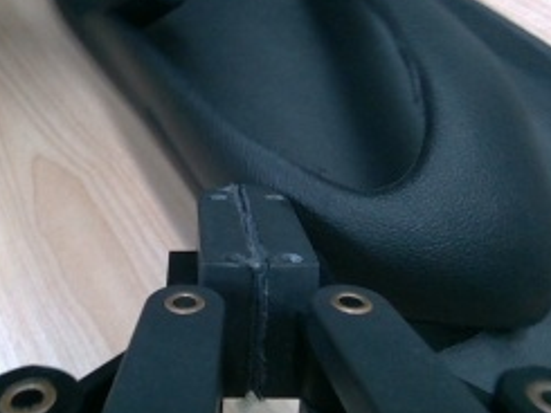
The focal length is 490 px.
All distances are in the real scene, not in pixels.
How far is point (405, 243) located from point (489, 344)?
0.124 ft

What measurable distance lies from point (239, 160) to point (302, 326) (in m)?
0.063

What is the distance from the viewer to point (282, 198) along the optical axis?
0.360 feet

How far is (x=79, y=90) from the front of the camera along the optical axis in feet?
0.648

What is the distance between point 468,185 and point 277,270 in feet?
0.210

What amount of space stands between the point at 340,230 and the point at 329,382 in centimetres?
4.6

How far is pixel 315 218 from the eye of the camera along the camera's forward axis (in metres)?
0.113

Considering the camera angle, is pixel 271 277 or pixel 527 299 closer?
pixel 271 277

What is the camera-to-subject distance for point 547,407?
0.060m

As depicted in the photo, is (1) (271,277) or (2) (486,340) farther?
(2) (486,340)

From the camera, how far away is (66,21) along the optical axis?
0.212m

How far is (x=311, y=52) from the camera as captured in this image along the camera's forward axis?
7.75 inches

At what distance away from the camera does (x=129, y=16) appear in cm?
16.1

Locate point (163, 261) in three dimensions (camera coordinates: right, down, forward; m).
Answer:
(-0.038, 0.018, 0.161)

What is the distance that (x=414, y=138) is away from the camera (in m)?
0.149

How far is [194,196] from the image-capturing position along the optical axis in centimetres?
17.1

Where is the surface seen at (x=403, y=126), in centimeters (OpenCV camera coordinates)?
(3.9, -2.5, 15.8)

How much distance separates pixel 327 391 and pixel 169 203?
0.366 ft

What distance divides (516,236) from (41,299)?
0.141m

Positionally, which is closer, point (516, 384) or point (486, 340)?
point (516, 384)

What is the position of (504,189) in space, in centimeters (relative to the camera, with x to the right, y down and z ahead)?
(5.2, -0.4, 12.1)

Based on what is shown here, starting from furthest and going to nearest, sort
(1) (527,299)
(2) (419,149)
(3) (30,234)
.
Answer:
(3) (30,234)
(2) (419,149)
(1) (527,299)

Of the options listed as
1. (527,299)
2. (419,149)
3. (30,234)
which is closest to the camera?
(527,299)
